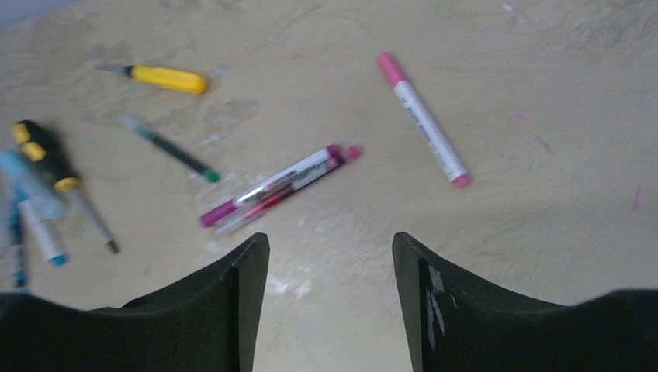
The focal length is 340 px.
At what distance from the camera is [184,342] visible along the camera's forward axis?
6.5cm

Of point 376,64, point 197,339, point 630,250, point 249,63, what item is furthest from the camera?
point 249,63

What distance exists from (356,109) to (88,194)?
30.6 centimetres

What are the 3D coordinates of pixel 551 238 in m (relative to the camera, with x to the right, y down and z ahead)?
(0.144, 0.032, 0.223)

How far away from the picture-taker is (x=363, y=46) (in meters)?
0.29

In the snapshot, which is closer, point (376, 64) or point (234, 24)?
point (376, 64)

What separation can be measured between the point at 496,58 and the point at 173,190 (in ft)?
1.00

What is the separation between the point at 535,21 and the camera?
245 millimetres

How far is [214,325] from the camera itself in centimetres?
8.1

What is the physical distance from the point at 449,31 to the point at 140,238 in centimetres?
33.9

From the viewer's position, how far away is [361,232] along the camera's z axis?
0.26 metres

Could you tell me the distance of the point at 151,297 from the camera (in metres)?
0.08

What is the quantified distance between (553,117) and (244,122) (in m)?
0.25

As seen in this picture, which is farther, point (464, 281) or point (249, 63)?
point (249, 63)

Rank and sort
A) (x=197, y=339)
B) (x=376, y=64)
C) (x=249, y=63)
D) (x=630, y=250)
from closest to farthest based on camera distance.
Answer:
(x=197, y=339)
(x=630, y=250)
(x=376, y=64)
(x=249, y=63)

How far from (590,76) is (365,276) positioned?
0.21m

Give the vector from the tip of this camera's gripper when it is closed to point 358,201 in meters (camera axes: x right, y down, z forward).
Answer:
(0.021, -0.017, 0.120)

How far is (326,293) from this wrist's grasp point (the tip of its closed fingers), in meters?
0.13

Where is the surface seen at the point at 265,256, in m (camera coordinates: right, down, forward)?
(-0.029, 0.027, 0.141)

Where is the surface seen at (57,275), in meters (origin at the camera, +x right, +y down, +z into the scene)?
(-0.302, 0.092, 0.361)

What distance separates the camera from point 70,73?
40.2 cm

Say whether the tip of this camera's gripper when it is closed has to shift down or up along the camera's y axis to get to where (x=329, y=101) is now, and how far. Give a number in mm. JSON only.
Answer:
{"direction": "up", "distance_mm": 103}

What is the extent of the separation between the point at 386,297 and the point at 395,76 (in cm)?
17.0

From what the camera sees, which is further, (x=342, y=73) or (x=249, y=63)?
(x=249, y=63)

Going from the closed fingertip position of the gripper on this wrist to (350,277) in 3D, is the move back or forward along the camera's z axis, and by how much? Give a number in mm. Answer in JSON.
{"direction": "forward", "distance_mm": 114}

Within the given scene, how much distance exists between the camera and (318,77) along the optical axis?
29.5 centimetres

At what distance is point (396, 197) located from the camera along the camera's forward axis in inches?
10.21
